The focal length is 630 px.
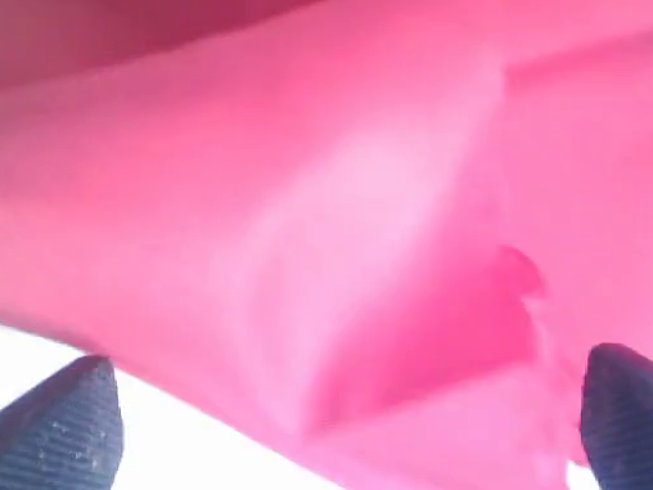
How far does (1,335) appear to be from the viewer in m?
0.182

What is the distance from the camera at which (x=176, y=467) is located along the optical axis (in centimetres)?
8.0

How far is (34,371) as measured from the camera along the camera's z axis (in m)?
0.189

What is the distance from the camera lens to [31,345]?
187 millimetres

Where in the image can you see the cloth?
[320, 193]

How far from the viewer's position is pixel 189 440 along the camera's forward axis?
8.7 centimetres
